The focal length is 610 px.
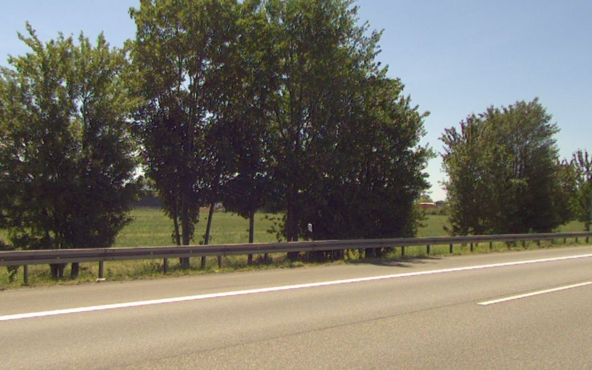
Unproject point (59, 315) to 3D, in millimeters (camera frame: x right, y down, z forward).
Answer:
(-3537, 1879, 8621)

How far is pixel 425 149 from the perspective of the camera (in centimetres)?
3271

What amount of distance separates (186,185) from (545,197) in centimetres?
3102

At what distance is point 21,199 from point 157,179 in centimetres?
726

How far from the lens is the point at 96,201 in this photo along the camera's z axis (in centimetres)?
1765

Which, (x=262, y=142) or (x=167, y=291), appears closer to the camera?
(x=167, y=291)

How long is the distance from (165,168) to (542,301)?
1402 centimetres

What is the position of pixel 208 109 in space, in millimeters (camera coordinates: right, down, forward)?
(-3308, -2725, 22714)

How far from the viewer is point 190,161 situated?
72.7ft

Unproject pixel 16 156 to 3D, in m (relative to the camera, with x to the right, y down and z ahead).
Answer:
(-8.38, -0.85, 17.34)

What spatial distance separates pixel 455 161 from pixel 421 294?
100ft

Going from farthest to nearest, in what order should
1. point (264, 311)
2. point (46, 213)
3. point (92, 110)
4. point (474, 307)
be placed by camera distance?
point (46, 213) > point (92, 110) > point (474, 307) > point (264, 311)

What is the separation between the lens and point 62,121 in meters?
16.9

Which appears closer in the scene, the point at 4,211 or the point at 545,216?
the point at 4,211

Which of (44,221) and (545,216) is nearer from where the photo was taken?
(44,221)

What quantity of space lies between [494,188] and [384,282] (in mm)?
30045

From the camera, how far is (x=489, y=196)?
41.8 metres

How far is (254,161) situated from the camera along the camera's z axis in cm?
2636

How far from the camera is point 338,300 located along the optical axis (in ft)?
36.1

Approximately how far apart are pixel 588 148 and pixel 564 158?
7855mm

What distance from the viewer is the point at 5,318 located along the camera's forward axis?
870 cm

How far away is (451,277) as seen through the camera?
51.7 feet

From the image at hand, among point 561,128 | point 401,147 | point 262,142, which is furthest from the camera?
point 561,128
